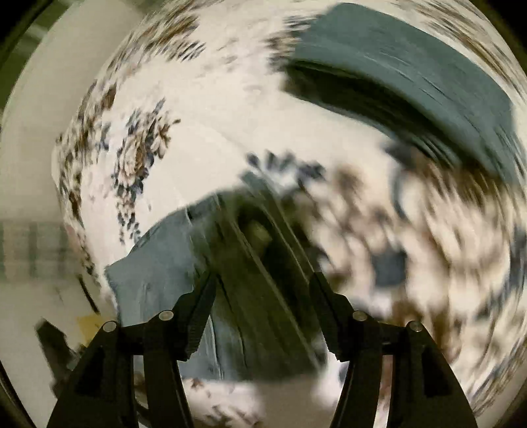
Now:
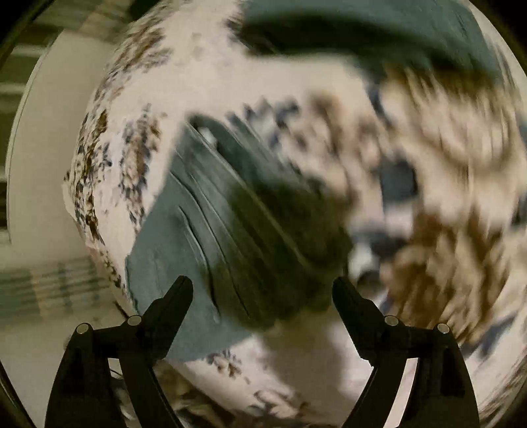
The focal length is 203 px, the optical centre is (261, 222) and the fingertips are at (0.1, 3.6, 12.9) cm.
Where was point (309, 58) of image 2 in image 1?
[345, 121]
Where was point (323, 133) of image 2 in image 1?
[339, 207]
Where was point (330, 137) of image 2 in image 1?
[344, 213]
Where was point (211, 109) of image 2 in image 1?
[231, 135]
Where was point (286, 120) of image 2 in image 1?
[306, 183]
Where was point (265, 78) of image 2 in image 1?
[297, 124]
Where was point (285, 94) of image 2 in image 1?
[312, 152]
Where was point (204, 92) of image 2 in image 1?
[227, 112]
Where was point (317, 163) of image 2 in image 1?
[325, 235]
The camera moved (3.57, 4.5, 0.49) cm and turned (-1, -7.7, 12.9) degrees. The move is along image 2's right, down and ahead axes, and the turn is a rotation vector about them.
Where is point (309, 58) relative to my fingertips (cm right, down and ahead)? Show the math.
In image 1: (345, 121)
Lens distortion: large, but it has little effect on this depth
With the camera's turn undone = (345, 121) rotated by (1, 7.7, -12.9) degrees = (352, 90)
Parallax in x = 352 - 309 = 43 px
Pixels from centre = 352 - 261 = 91 px
Depth = (focal length × move right - pixels from centre × move ahead) / parallax = (203 × 3.57 - 91 × 0.49) / 43 = (724.71 - 44.59) / 43 = 680.12 / 43 = 15.8 cm
Right of the camera ≈ 5.1 cm
Down from the camera ≈ -17.3 cm
From the fingertips = (right, down, depth) - fingertips = (5.1, -17.3, 15.8) - (0.1, 3.6, 12.9) = (5.0, -20.9, 2.9) cm
If I closed now, would that point be between the fingertips? no
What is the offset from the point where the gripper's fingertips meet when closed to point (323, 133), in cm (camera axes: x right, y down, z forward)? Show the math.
In image 1: (339, 207)
Lens distortion: too large to triangulate
Depth by eye ≈ 16.5 cm
Right of the camera ≈ 5.6 cm
Down from the camera ≈ -8.1 cm
From the fingertips = (right, down, depth) - fingertips = (5.6, -8.1, 16.5) - (0.1, 3.6, 12.9) = (5.5, -11.7, 3.6) cm
If I closed now, would that point be between the fingertips? no
